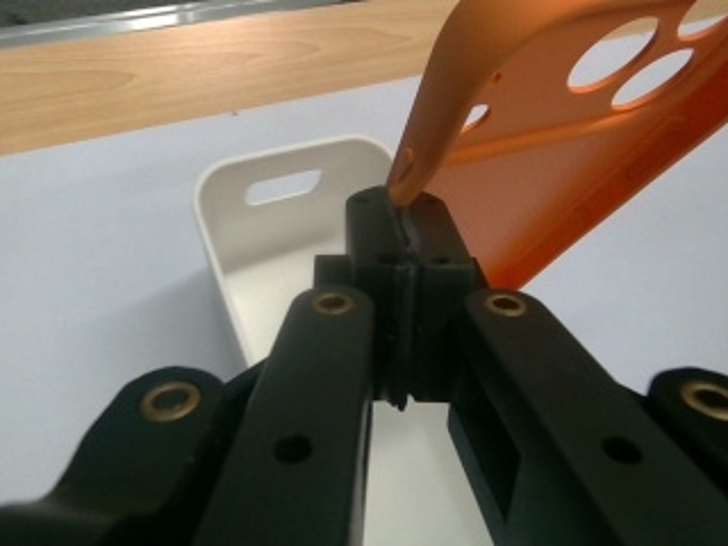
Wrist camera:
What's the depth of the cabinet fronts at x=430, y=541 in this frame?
not in this picture

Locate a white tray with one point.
x=251, y=244

